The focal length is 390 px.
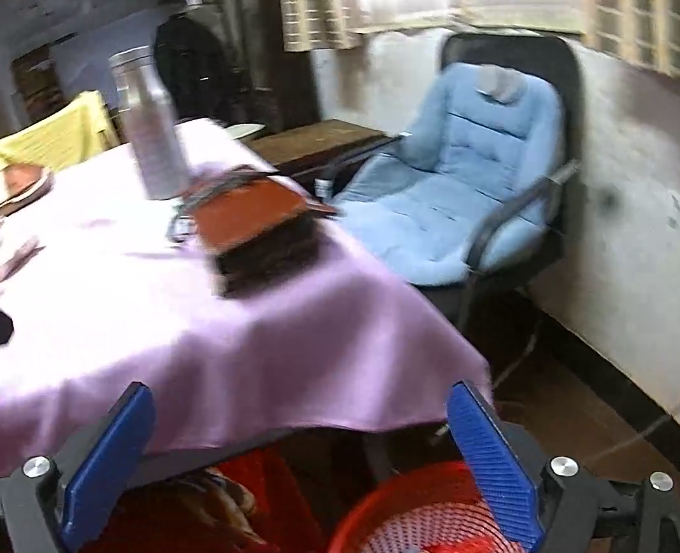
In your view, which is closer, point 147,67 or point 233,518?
point 147,67

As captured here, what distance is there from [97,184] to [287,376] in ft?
2.02

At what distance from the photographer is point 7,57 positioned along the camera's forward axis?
2.91m

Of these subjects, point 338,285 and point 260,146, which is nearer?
point 338,285

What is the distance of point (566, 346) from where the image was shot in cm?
103.6

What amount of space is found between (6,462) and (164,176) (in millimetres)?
391

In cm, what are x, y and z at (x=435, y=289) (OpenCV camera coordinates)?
(18.5, 2.5, 74.0)

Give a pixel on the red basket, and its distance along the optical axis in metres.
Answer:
(364, 531), 0.315 metres

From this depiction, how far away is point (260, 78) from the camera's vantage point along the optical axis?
199.4cm

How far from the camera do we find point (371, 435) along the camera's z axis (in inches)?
16.24

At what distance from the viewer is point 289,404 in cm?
26.1

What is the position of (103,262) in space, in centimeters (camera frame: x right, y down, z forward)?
(-23.6, -1.4, 34.0)

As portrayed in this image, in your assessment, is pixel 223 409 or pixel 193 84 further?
pixel 193 84

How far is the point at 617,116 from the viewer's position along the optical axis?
2.099ft

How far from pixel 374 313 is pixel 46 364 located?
241mm

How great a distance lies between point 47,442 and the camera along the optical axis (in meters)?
0.20

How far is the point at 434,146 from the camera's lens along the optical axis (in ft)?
3.40

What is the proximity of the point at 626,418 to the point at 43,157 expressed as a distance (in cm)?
223.7
